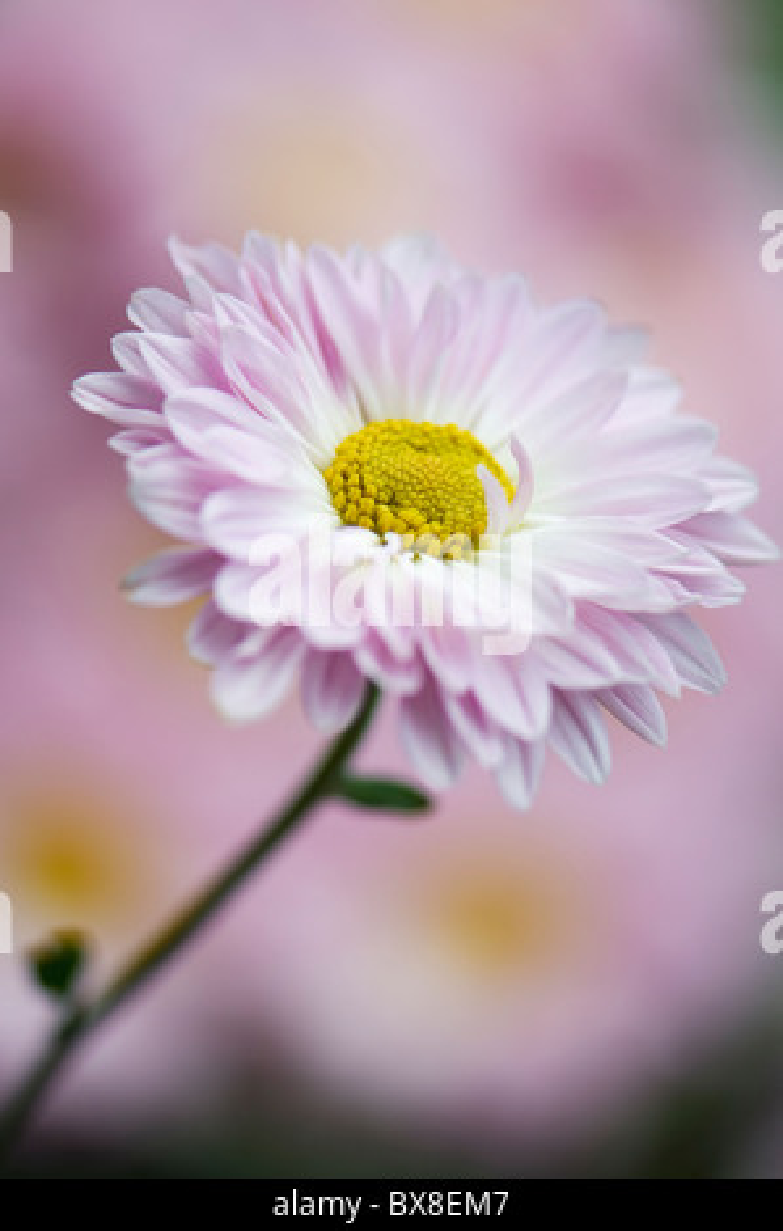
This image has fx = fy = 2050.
(1) does the small green leaf @ [383, 794] exceed 66 millimetres in distance from the camera
Answer in JSON.
Solution: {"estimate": true}
(2) What's the camera depth reading for the pale pink petal @ [331, 690]? Measure in millimetres. Answer in JSON.
Solution: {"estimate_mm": 144}
(3) Work out how far the pollen covered disc floret @ [415, 485] is from the camera's viewpoint. Measure in millimetres. Answer in JSON.
Solution: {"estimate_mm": 159}
(4) Guess how far the white petal @ [687, 650] is from the lens. Measure in millimetres. Answer in JSON.
Solution: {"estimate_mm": 156}
(5) What distance separates pixel [171, 572] from the camera? Measure in millimetres. Answer in JSON.
Solution: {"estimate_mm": 146}
(6) What is the depth value of pixel [271, 517]? Measure in millimetres. Answer in JSON.
Solution: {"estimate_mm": 148}
(7) Give the depth of pixel [441, 760] relative to the camera. Measure in millimetres. Answer in JSON.
Solution: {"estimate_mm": 145}
(8) What's the depth to pixel [247, 643]? Measure in millimetres. Answer in JSON.
Solution: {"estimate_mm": 141}
